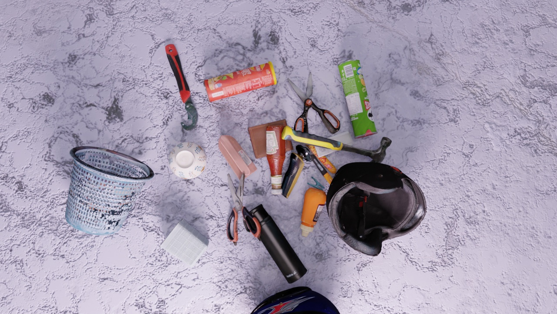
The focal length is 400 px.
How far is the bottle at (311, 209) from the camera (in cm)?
121.1
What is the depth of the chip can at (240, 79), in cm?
121.1
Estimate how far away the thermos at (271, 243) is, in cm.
120.2
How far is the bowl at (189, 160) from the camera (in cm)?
119.5
